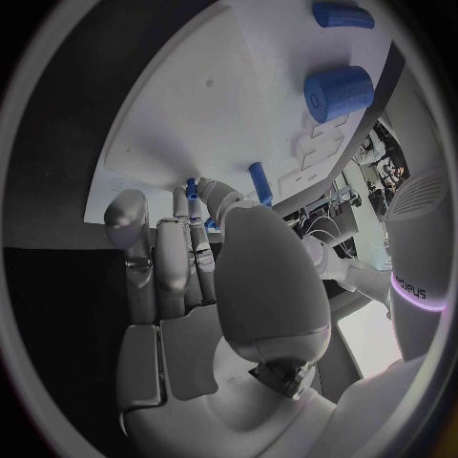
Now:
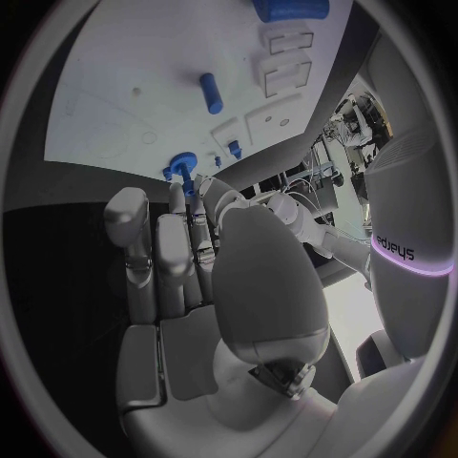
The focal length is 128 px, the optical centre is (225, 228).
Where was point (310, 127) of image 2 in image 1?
[333, 171]
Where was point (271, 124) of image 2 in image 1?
[300, 181]
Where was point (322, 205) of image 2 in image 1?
[343, 231]
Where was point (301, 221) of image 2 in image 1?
[326, 261]
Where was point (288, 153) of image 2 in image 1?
[311, 193]
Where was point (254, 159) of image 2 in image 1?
[280, 205]
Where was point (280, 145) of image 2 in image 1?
[304, 190]
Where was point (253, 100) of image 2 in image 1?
[288, 167]
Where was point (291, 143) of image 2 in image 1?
[314, 187]
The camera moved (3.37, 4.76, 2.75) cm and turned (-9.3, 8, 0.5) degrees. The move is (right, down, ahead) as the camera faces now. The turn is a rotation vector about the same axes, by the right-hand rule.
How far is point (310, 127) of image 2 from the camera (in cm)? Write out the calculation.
Match in image 1: (333, 171)
Lens distortion: too large to triangulate
Depth by eye ~ 27.9 cm
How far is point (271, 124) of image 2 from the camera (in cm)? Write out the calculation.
Match in image 1: (300, 181)
Lens distortion: too large to triangulate
Depth by eye ~ 22.1 cm
